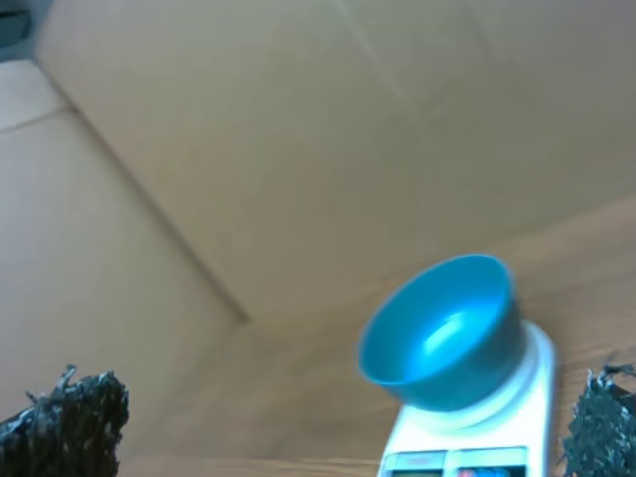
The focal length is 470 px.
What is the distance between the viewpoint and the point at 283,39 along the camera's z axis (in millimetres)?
660

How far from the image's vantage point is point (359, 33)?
0.60 m

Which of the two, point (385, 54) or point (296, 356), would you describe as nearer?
point (385, 54)

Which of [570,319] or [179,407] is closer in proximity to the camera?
[570,319]

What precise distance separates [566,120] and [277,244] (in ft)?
1.87

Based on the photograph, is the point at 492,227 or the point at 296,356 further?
the point at 296,356

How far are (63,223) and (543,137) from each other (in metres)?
0.88

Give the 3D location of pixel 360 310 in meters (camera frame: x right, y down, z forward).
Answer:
(0.075, 0.124, 0.798)

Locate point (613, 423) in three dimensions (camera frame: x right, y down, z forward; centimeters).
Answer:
(5.3, 3.3, 7.9)

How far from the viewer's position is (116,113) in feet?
3.06

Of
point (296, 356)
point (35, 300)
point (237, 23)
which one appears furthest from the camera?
point (35, 300)

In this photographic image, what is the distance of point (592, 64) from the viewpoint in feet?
1.62

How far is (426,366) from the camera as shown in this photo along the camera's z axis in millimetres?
481

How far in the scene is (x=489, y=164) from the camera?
2.051 ft

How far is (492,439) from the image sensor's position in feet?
1.23

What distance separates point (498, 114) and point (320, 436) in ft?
1.52

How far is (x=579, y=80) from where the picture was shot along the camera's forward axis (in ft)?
1.68

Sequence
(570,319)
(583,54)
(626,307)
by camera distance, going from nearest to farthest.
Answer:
(626,307) → (570,319) → (583,54)

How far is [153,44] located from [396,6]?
0.43 m

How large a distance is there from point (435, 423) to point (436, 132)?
1.274 feet

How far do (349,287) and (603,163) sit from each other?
50.4cm

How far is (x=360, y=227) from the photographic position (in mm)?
807

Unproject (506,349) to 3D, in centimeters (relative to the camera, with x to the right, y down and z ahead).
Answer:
(15.7, 9.2, 37.5)
